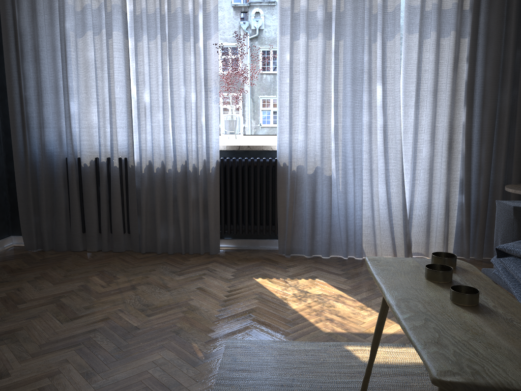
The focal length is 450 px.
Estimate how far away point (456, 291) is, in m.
1.209
